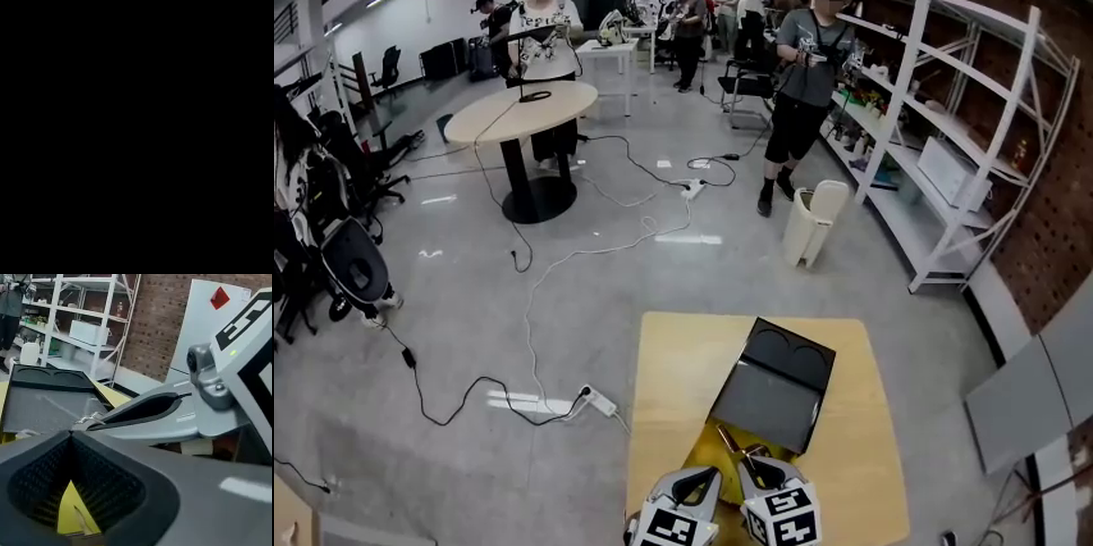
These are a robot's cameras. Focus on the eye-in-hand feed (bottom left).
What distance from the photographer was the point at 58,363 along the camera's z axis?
1.919 meters

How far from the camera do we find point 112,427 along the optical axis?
0.149 meters

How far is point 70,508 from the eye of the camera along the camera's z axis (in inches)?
9.91

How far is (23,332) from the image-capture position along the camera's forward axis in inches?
86.26

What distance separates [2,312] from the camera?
115.4cm
